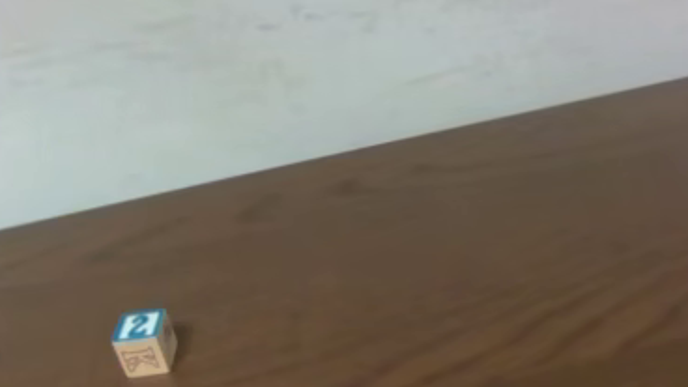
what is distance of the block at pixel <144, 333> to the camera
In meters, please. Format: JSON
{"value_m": 0.371}

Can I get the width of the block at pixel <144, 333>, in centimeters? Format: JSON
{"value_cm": 3.9}

